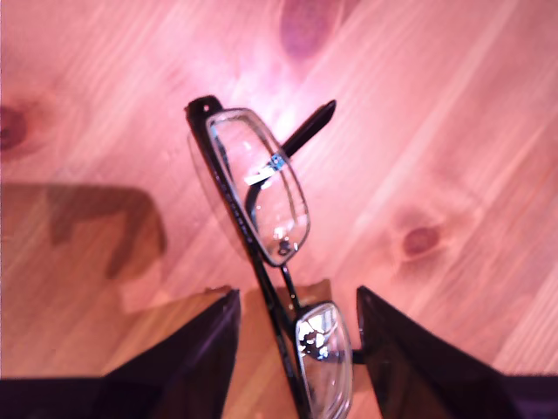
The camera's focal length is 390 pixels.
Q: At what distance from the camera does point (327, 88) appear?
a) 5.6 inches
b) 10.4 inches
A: a
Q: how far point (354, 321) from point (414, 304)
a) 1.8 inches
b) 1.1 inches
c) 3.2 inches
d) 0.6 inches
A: b
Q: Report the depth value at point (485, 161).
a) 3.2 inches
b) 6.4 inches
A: b
